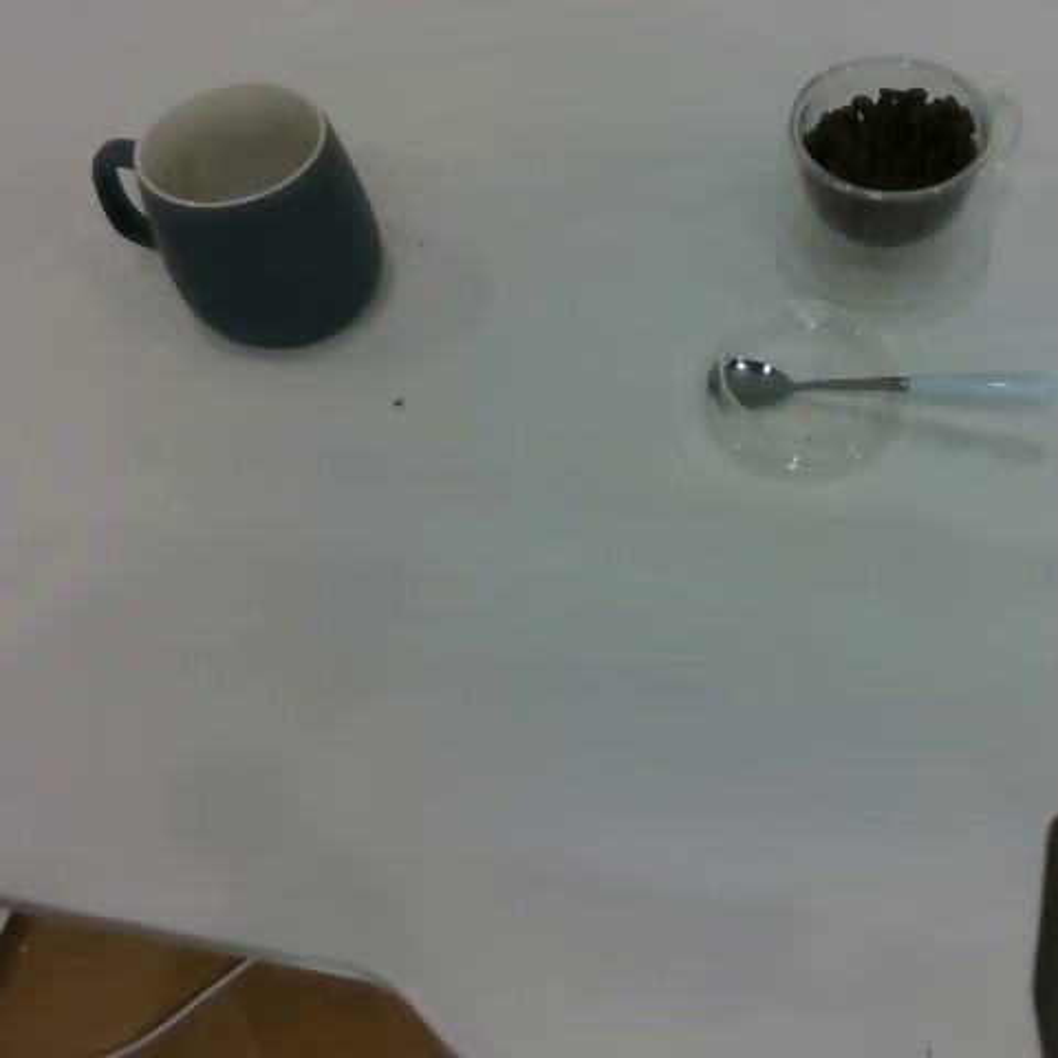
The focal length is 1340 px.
If the grey cup at [258, 232] were pushed directly away from the centre of the photo, which way would it move in the image, left or right?
A. right
B. left
B.
If you average the pixel positions of the spoon at [882, 386] and the grey cup at [258, 232], is the result to the right or left of the grey cup at [258, 232]?
A. right
B. left
A.
